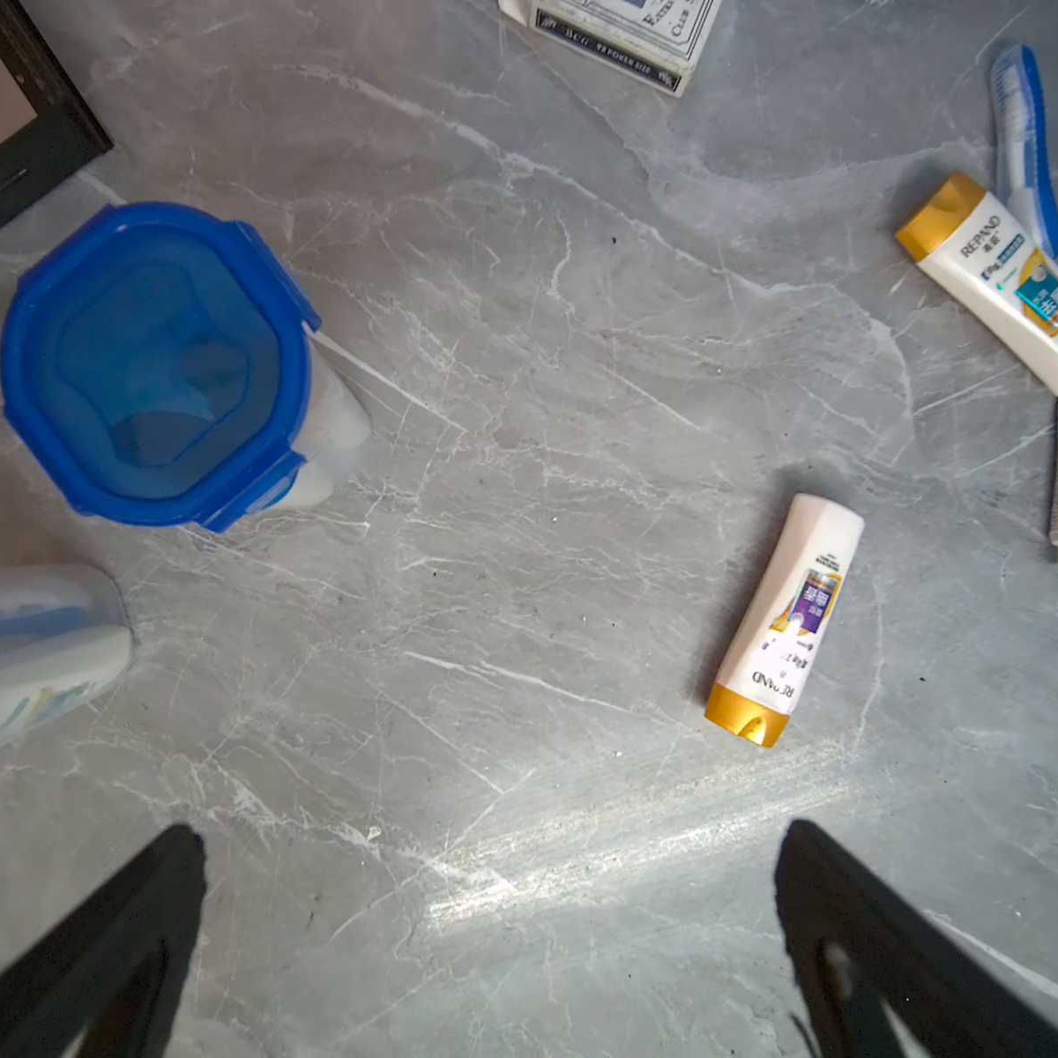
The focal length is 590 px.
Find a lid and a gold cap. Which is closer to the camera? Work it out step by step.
Lid: at (155, 358), depth ≈ 16.9 cm
Gold cap: at (961, 192), depth ≈ 29.6 cm
Comparison: 16.9 < 29.6
Closer to the camera: lid
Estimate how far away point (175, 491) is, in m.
0.168
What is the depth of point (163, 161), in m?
0.312
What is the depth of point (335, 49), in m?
0.314
